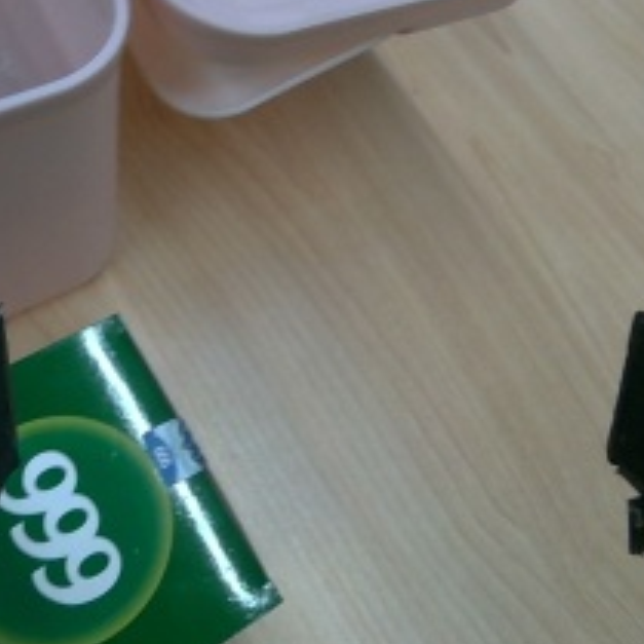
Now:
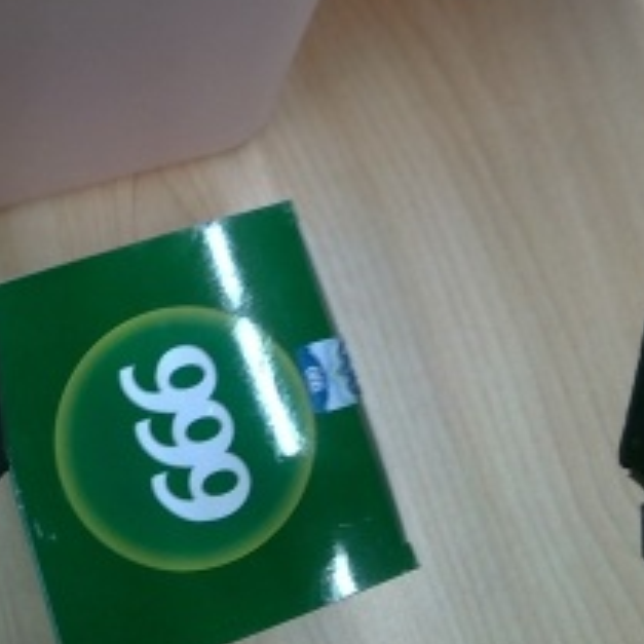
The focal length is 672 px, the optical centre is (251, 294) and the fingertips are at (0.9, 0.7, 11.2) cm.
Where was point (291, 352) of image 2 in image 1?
[138, 438]
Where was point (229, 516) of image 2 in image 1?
[107, 592]
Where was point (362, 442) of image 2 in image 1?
[214, 502]
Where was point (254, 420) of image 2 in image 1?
[117, 503]
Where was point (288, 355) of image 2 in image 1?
[136, 441]
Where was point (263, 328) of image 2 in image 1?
[111, 422]
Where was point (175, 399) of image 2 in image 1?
[43, 499]
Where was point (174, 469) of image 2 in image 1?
[50, 562]
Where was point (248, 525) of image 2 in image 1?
[125, 596]
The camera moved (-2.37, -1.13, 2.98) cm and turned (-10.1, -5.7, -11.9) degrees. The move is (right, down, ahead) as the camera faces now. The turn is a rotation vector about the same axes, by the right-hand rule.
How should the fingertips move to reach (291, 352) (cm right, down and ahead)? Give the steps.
Match in image 1: (138, 438)
Lens distortion: small
Without the rotation = (138, 438) rotated by (10.1, 5.7, 11.9) degrees = (193, 299)
Shift in x = 193 - 291 = -98 px
Pixels from centre = 193 - 251 = -58 px
Depth = (focal length * move right - pixels from centre * move ahead) / shift = (672 * (-2.37) - (-58) * 2.98) / (-98) = (-1592.64 - (-172.84)) / (-98) = -1419.8 / (-98) = 14.5 cm
Right of the camera = (x - centre x) * depth / focal length = (291 - 251) * 14.5 / 672 = 0.9 cm
Down from the camera = (y - centre y) * depth / focal length = (352 - 294) * 14.5 / 672 = 1.3 cm
From the fingertips = (right, down, depth) - fingertips = (0.9, 1.3, 14.5) - (0.9, 0.7, 11.2) = (0.0, 0.6, 3.3) cm
If I closed now, would that point be between the fingertips? no
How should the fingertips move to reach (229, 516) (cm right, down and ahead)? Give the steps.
Match in image 1: (107, 592)
Lens distortion: small
Without the rotation = (107, 592) rotated by (10.1, 5.7, 11.9) degrees = (139, 430)
Shift in x = 139 - 229 = -90 px
Pixels from centre = 139 - 251 = -112 px
Depth = (focal length * move right - pixels from centre * move ahead) / shift = (672 * (-2.37) - (-112) * 2.98) / (-90) = (-1592.64 - (-333.76)) / (-90) = -1258.88 / (-90) = 14.0 cm
Right of the camera = (x - centre x) * depth / focal length = (229 - 251) * 14.0 / 672 = -0.5 cm
Down from the camera = (y - centre y) * depth / focal length = (516 - 294) * 14.0 / 672 = 4.6 cm
From the fingertips = (right, down, depth) - fingertips = (-0.5, 4.6, 14.0) - (0.9, 0.7, 11.2) = (-1.4, 3.9, 2.8) cm
If I closed now, would that point be between the fingertips? no
